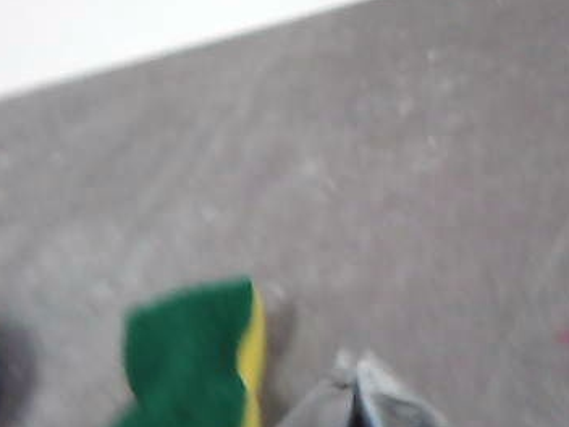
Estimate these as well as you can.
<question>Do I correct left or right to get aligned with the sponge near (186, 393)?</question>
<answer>Left</answer>
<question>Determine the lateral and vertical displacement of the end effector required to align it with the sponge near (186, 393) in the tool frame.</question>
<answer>Left 71 millimetres and down 100 millimetres</answer>
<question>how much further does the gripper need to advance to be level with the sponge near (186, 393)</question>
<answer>146 millimetres</answer>
